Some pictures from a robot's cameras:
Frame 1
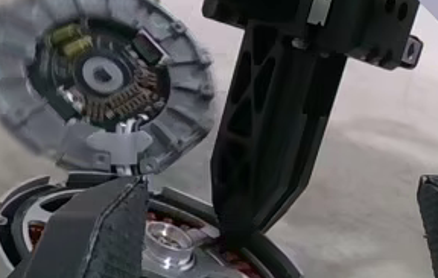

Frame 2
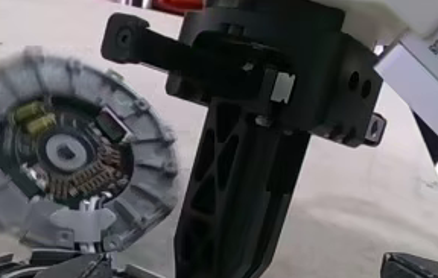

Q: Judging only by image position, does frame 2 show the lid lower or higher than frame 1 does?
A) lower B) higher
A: A
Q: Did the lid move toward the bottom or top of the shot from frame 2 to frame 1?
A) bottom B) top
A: B
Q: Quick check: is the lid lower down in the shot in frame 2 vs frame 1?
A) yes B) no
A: A
